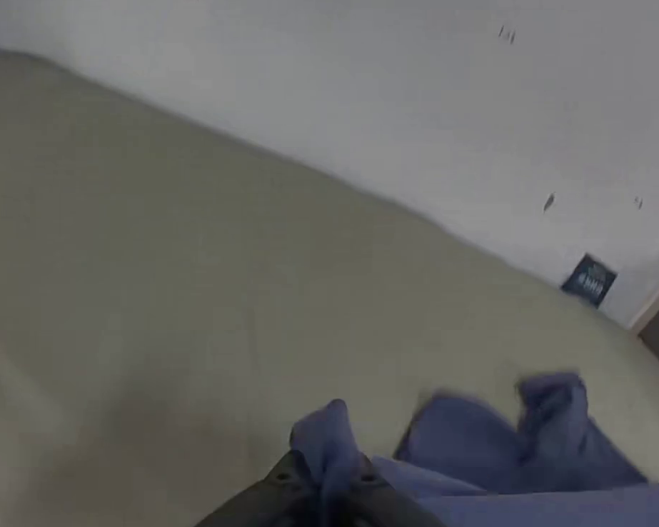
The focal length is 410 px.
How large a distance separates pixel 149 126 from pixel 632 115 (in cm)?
110.9

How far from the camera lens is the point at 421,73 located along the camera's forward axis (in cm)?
79.8

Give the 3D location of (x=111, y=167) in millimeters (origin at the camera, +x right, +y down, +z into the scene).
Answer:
(-284, -129, 475)

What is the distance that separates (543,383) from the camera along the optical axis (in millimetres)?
485

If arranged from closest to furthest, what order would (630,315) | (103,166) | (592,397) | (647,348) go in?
(103,166) < (592,397) < (647,348) < (630,315)

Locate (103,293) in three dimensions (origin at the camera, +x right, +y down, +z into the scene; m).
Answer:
(-0.189, 0.023, 0.305)

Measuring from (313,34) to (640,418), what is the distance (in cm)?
100.3

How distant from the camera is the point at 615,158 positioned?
873 mm

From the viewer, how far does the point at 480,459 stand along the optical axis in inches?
13.19

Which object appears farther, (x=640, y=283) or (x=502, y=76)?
(x=640, y=283)

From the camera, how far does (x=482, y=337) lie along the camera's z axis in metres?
0.555

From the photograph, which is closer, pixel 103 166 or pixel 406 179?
pixel 103 166

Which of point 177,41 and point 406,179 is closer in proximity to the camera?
point 177,41

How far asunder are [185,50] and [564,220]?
1.015 m

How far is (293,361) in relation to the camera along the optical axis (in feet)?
1.141

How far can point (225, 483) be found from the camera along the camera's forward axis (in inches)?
8.94

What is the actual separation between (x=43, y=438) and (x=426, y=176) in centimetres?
88.5

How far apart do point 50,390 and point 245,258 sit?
26.3 centimetres

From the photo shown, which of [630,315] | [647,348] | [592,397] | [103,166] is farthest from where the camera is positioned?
[630,315]

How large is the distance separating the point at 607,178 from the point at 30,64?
4.657 ft

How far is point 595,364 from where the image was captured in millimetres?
683

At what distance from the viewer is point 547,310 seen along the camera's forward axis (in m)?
0.806

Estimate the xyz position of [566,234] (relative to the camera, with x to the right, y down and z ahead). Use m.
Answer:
(0.648, -0.086, 0.991)
